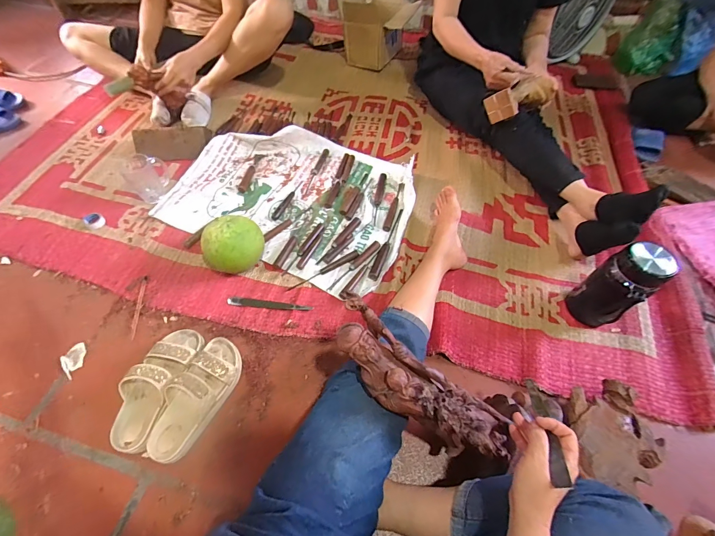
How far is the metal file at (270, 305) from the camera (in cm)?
78.2
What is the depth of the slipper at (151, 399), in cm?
64.5
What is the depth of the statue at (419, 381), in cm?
52.4
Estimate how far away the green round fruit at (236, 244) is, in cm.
78.8
